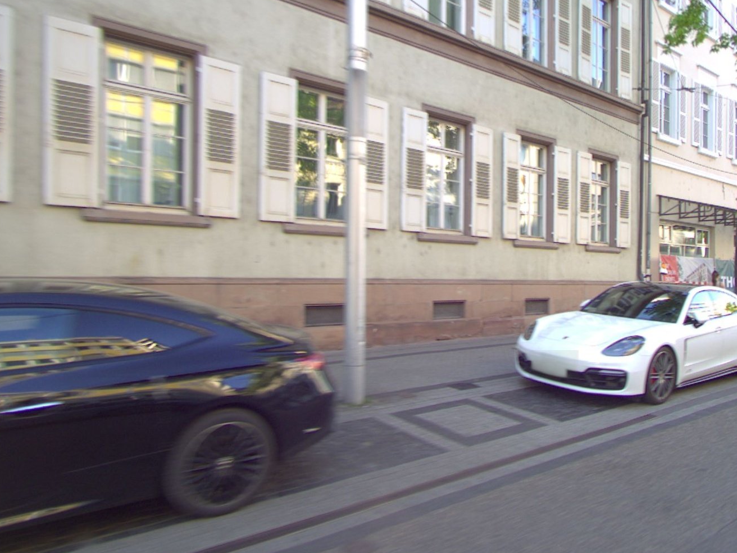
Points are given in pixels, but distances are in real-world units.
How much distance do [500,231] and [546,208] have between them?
6.70 feet

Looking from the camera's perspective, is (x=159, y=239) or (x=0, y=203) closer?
(x=0, y=203)

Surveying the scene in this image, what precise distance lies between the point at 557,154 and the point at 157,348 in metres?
12.0

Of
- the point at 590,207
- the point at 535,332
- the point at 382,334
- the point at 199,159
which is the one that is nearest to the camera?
the point at 535,332

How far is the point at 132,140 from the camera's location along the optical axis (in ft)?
29.3

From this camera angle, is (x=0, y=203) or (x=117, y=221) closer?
(x=0, y=203)

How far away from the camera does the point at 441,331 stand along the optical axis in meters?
11.3

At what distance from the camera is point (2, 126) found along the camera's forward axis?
7.38m

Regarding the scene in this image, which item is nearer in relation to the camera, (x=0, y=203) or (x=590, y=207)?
(x=0, y=203)

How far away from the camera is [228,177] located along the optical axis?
896 centimetres

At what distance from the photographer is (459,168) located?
39.5 feet

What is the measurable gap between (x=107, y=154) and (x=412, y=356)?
5.53 meters

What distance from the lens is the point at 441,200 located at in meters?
11.7

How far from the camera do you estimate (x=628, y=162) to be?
1518 cm

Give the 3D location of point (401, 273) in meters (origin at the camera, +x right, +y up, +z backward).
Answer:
(0.66, 0.04, -10.89)

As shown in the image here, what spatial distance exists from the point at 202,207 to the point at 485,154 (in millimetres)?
6272

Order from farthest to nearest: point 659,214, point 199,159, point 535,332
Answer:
1. point 659,214
2. point 199,159
3. point 535,332

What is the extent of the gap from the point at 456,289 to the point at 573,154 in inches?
210

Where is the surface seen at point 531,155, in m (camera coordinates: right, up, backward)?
(4.00, 2.86, -13.32)

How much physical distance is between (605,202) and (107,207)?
40.8 feet

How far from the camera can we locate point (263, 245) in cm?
931

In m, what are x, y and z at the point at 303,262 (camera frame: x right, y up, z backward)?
(-1.10, 0.23, -9.73)

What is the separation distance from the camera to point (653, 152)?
52.0 feet
